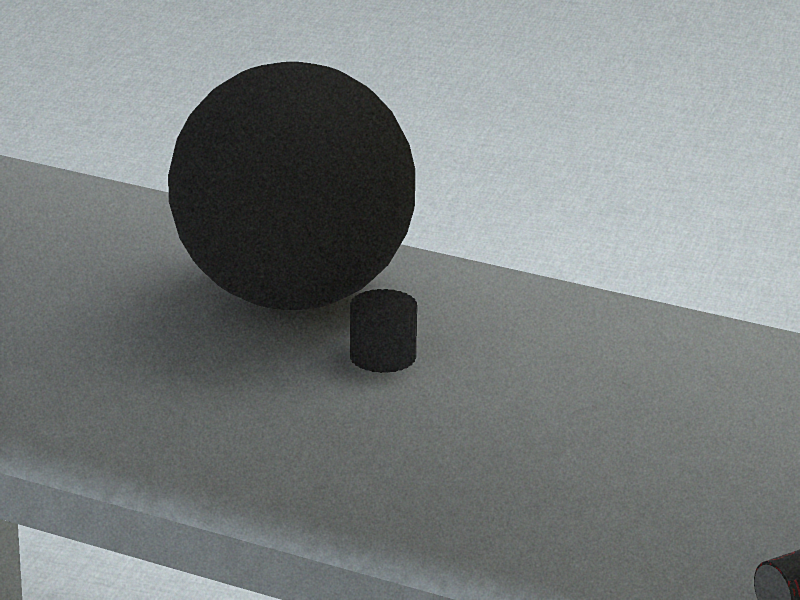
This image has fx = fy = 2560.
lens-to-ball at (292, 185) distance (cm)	65.6
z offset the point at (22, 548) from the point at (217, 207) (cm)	35.9
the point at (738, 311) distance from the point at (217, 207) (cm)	59.2
